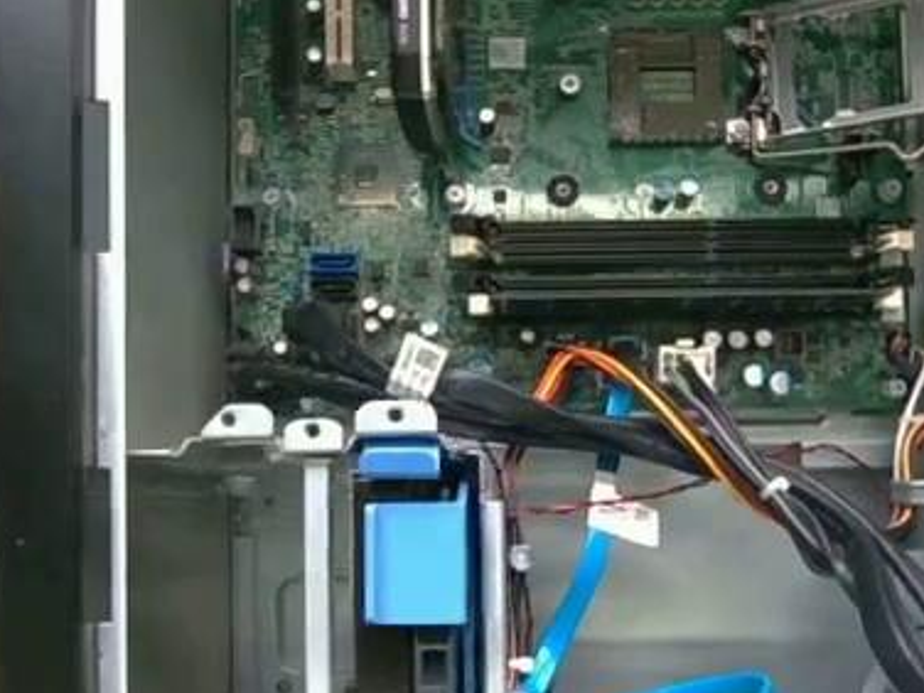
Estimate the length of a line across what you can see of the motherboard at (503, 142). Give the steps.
True size ≈ 24.0 cm
Edges: (233, 139), (914, 149)
Apparent size = √((914 - 233)² + (149 - 139)²) = 681 px
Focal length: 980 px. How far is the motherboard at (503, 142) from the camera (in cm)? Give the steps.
Depth = focal length · true size / apparent size = 980 · 24.0 / 681 = 34.5 cm
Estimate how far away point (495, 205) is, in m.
0.35
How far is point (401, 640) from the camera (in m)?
0.21
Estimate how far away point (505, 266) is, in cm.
34.5
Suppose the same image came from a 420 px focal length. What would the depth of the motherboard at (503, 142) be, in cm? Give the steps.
Depth = focal length · true size / apparent size = 420 · 24.0 / 681 = 14.8 cm
